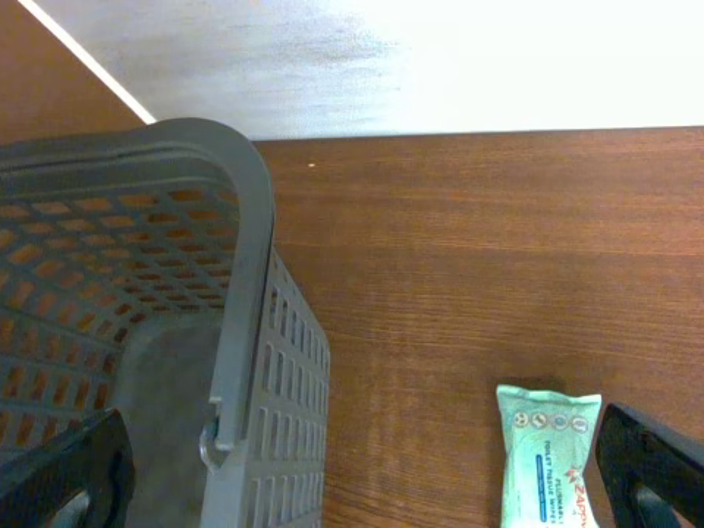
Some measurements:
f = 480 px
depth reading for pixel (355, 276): 52.4 centimeters.
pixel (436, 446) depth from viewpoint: 43.4 centimeters.
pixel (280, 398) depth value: 28.6 centimeters.
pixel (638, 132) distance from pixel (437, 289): 28.1 centimeters.
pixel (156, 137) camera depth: 26.4 centimeters.
